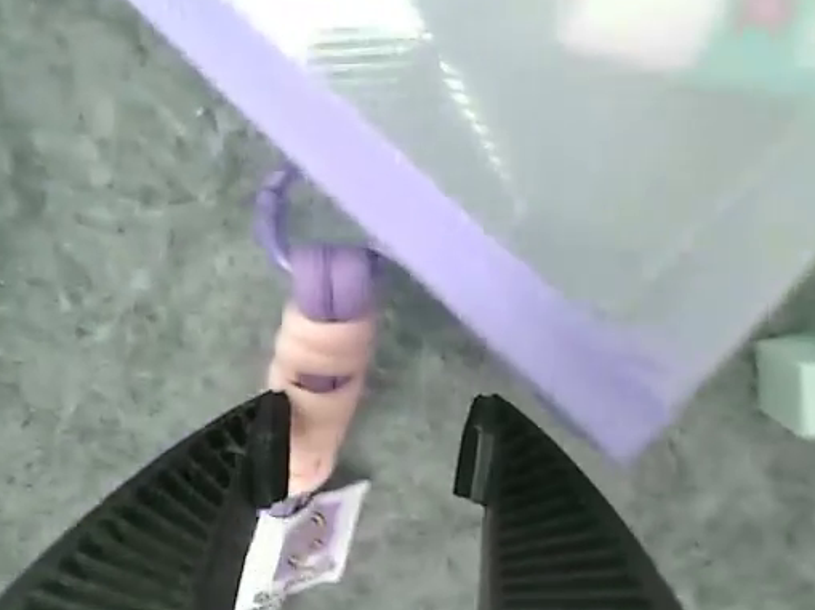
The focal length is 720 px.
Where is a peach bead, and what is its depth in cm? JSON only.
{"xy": [321, 380], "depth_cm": 12.1}
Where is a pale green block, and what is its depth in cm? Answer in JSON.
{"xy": [806, 380], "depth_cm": 14.1}
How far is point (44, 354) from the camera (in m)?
0.157
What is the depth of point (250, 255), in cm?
15.1
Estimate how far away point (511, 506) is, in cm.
10.1
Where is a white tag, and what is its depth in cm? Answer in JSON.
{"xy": [301, 540], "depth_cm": 16.6}
